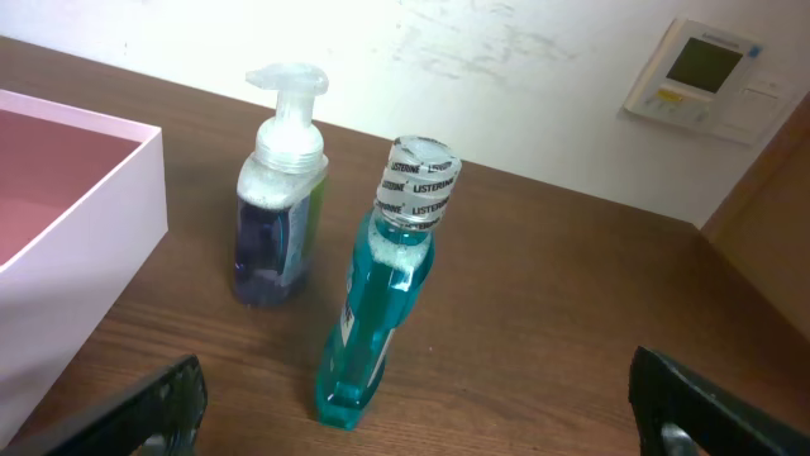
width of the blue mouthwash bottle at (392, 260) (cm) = 3.6
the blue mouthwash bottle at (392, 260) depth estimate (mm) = 184
